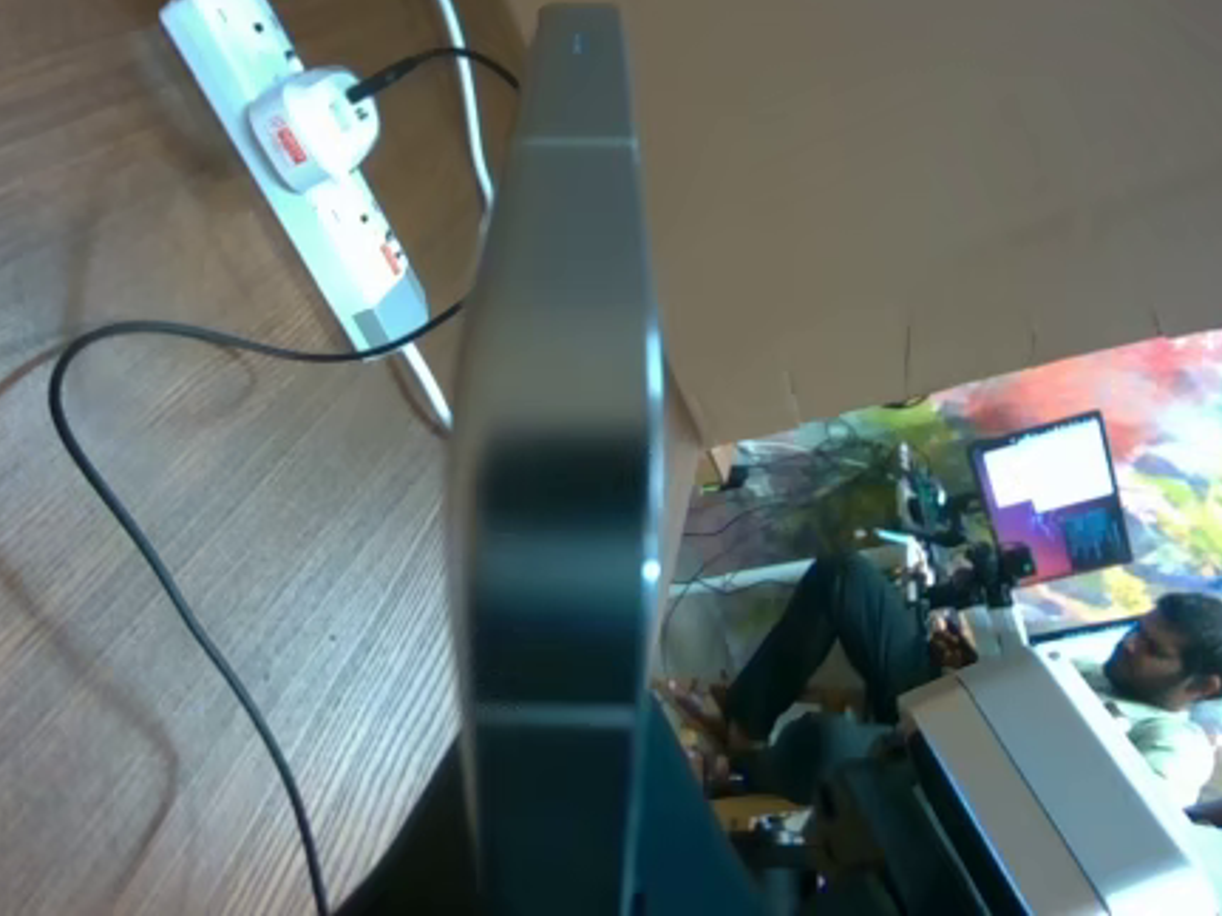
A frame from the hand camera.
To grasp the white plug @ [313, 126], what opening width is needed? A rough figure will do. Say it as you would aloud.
six centimetres

